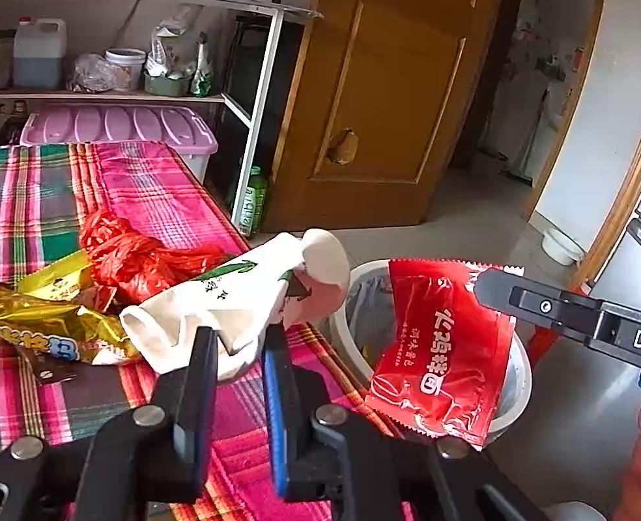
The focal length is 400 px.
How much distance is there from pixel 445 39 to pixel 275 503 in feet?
4.722

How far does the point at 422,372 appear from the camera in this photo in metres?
0.198

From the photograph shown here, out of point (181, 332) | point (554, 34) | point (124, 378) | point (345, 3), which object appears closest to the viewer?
point (181, 332)

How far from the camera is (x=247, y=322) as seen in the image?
12.0 centimetres

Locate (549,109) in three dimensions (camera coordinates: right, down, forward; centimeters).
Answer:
(219.4, -130.6, 308.7)

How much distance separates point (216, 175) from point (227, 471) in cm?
128.1

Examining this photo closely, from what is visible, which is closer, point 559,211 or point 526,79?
point 559,211

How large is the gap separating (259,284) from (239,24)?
133.0cm

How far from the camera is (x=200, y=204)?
381 mm

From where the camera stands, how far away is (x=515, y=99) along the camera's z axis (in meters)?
2.903

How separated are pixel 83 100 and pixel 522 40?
3.167 m

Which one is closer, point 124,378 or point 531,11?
point 124,378

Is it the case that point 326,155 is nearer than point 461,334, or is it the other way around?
point 461,334

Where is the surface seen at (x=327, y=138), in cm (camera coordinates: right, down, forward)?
(3.1, -38.1, 122.6)

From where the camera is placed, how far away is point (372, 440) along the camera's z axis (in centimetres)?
7.5

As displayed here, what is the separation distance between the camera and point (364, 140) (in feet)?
4.275

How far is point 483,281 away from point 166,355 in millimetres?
136

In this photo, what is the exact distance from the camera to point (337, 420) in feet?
0.263

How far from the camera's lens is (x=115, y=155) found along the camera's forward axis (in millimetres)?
415

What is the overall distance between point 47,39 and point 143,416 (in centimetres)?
119.0

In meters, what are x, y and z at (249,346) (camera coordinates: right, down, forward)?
(-0.020, 0.026, 0.116)

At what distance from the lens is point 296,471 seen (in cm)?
7.1

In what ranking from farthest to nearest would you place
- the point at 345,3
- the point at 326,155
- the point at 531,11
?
the point at 531,11 > the point at 326,155 > the point at 345,3
